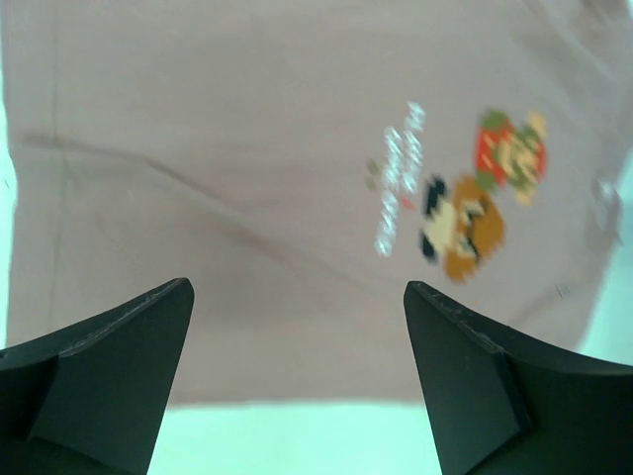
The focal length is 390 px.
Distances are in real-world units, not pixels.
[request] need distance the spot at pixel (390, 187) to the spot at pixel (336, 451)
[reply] Straight line: 0.270 m.
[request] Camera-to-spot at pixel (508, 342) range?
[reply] Roughly 0.085 m.
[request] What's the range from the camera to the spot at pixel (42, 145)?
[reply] About 0.259 m from the camera.
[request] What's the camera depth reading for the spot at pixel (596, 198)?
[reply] Estimated at 0.471 m.
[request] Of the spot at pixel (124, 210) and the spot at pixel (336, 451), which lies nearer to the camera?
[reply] Going with the spot at pixel (124, 210).
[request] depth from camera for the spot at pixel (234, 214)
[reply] That's 0.314 m.
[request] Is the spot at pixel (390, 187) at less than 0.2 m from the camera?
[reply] No
